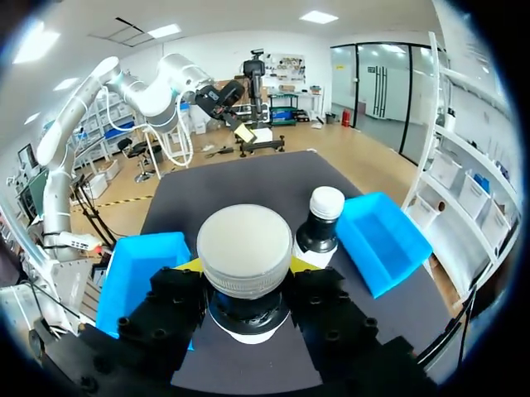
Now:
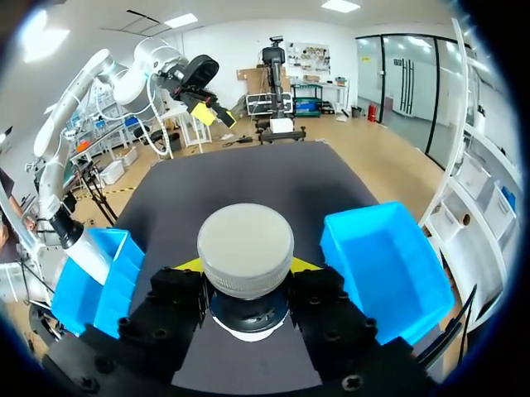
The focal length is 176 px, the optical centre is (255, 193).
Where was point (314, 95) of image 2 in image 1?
[289, 104]
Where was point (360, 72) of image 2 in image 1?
[334, 80]
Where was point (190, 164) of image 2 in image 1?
[203, 174]
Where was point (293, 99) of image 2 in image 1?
[270, 109]
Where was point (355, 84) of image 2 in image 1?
[329, 92]
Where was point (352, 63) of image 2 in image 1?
[326, 71]
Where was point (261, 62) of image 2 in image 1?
[241, 74]
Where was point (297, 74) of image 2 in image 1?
[273, 84]
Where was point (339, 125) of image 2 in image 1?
[315, 132]
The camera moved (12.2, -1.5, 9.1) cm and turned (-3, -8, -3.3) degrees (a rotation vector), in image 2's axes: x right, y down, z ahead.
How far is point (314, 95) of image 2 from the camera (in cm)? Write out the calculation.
Match in image 1: (289, 104)
Lens distortion: too large to triangulate
Depth ≈ 356.1 cm
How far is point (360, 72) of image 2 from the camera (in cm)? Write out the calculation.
Match in image 1: (334, 80)
Lens distortion: too large to triangulate
Depth ≈ 320.0 cm
